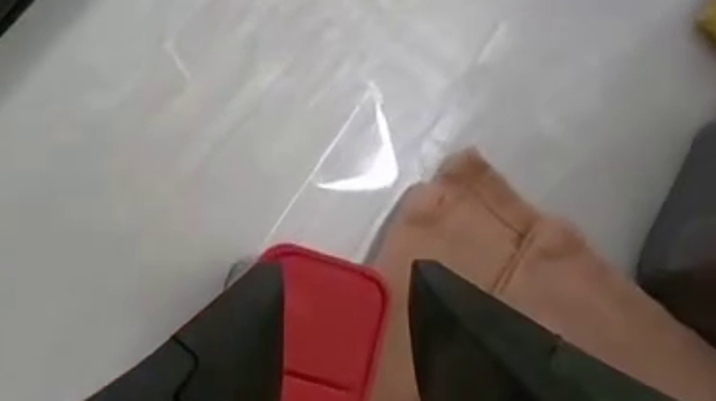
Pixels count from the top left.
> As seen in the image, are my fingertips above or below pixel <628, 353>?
above
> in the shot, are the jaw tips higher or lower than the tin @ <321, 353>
higher
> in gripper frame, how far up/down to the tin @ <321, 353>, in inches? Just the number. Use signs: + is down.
2.6
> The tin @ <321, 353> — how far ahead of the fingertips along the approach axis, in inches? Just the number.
2.9
